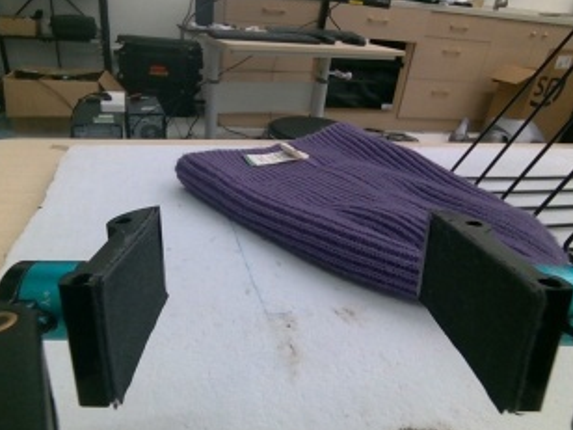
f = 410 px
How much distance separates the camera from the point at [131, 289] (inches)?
3.2 in.

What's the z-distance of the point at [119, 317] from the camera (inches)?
3.0 in.

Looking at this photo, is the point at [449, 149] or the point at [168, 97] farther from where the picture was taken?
The point at [168, 97].

